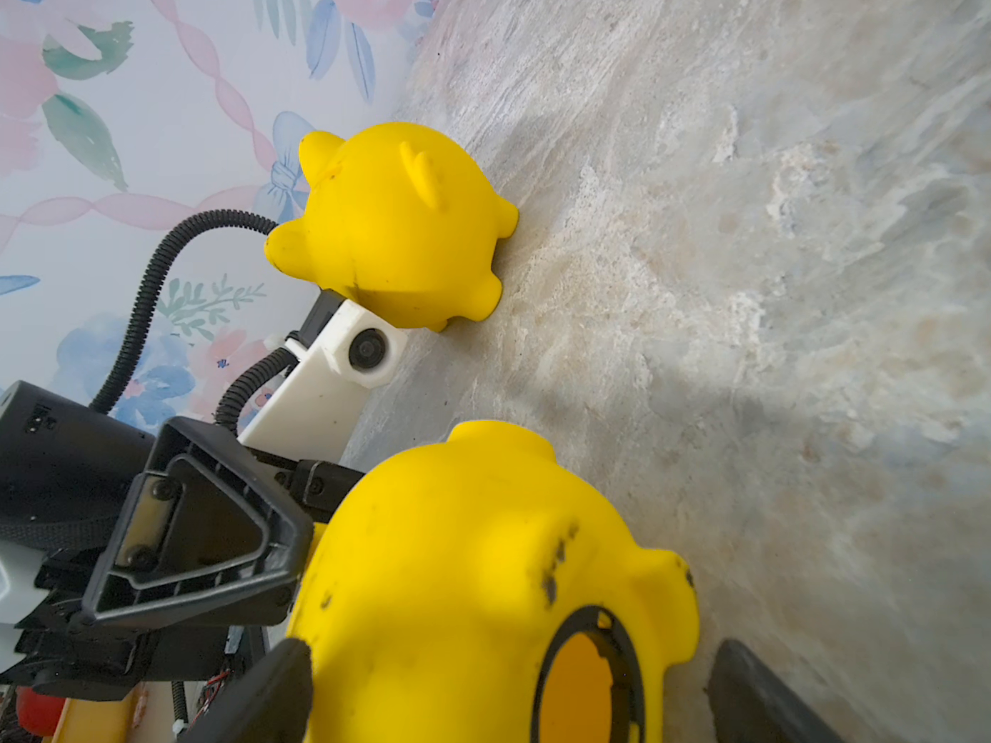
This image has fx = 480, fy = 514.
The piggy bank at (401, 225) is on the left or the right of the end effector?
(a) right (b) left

(b)

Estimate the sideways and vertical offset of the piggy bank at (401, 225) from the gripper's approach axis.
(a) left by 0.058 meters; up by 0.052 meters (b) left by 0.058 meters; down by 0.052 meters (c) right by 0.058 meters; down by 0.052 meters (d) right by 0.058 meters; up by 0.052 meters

(a)

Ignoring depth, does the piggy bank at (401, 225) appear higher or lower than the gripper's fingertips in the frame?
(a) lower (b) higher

(b)

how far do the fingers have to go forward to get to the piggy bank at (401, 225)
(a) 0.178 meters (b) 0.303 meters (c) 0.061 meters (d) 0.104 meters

(a)

